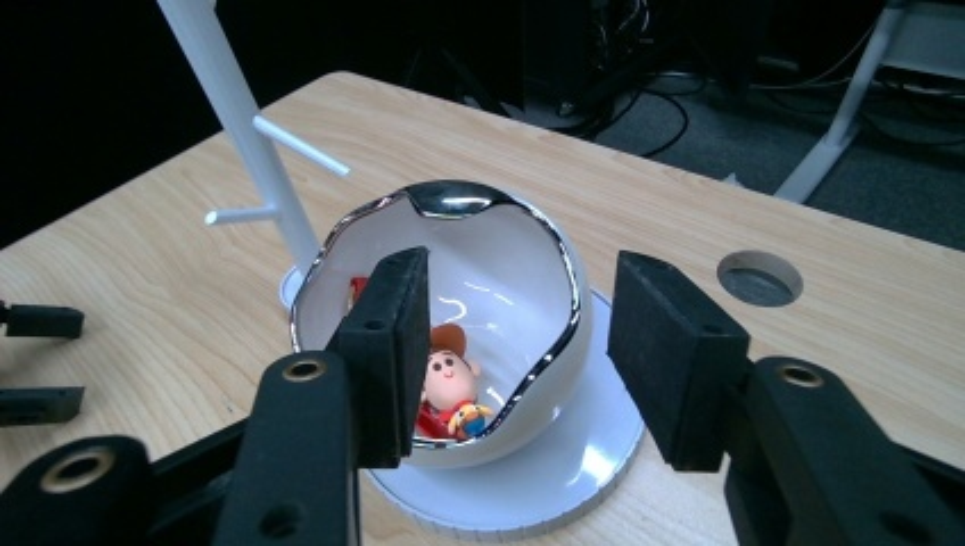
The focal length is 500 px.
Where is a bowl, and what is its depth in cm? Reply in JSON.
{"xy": [510, 308], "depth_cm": 26.6}
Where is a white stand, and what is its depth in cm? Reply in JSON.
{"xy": [210, 71], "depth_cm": 22.9}
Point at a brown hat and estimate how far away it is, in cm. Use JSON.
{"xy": [447, 335], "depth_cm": 24.9}
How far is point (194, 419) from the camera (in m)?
0.294
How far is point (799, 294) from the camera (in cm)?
30.1
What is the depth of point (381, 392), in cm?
7.6
